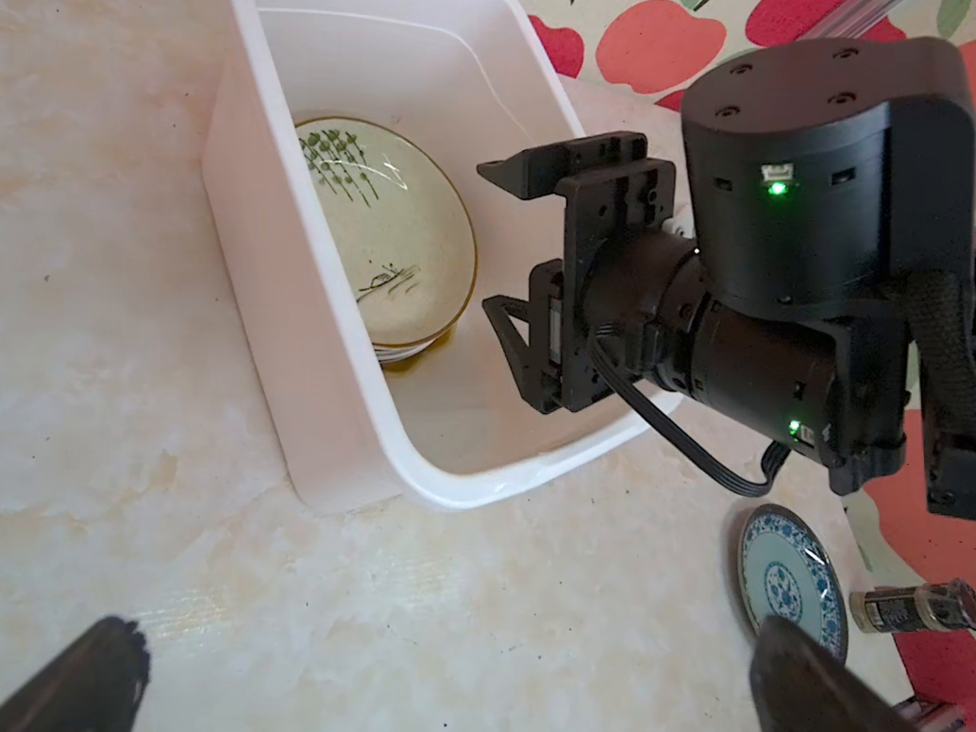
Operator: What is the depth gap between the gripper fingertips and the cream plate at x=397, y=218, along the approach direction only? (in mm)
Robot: 410
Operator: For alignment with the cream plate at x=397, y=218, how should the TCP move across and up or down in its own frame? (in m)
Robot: left: 0.031, then down: 0.094
